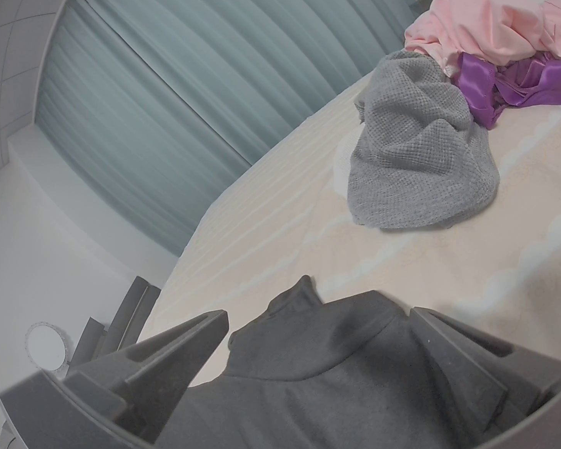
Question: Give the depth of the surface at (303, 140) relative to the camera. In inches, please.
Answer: Maybe 25.5 inches.

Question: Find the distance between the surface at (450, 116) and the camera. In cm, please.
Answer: That's 11.0 centimeters.

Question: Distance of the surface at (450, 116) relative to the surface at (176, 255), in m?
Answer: Best guess: 2.909 meters.

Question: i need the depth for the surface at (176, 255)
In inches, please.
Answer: Roughly 99.9 inches.

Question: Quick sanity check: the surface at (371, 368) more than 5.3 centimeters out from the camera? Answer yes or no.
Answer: yes

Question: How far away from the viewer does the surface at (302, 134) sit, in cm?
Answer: Looks like 73.0 centimeters.

